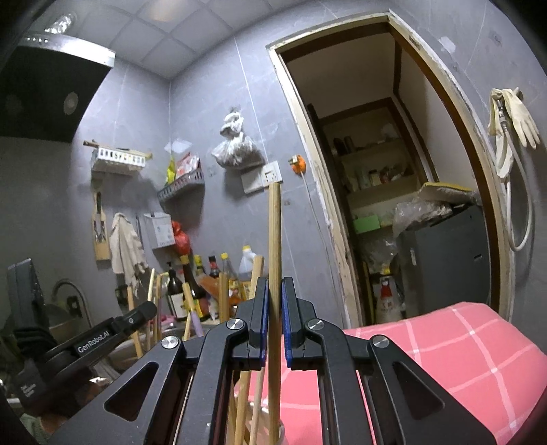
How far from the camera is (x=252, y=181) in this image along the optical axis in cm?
84.5

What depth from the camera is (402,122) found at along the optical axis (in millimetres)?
1541

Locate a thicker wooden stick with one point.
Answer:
[274, 236]

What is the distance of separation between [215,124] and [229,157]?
12.05 inches

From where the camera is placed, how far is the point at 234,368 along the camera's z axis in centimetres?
6.8

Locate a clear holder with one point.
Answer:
(280, 428)

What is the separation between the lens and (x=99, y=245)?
62.4 centimetres

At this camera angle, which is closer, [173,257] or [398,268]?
[173,257]

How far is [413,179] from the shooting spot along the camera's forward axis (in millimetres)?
1634

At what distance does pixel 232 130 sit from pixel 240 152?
0.119 m

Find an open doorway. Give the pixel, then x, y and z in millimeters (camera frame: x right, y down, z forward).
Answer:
(376, 171), at (1007, -545, 1790)

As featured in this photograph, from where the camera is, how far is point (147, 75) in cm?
96.1

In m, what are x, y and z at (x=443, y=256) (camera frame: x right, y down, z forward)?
(0.888, 0.144, 0.807)

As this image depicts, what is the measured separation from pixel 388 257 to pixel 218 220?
1555 mm

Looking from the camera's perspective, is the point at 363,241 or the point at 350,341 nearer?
the point at 350,341

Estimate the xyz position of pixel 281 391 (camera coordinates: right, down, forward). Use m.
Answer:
(0.015, 0.243, 0.246)

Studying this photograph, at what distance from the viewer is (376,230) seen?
5.793ft

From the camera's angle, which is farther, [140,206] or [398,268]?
[398,268]

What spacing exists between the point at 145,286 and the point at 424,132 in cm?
214.1

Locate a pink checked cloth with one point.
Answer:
(444, 346)

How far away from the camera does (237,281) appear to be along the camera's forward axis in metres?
0.866
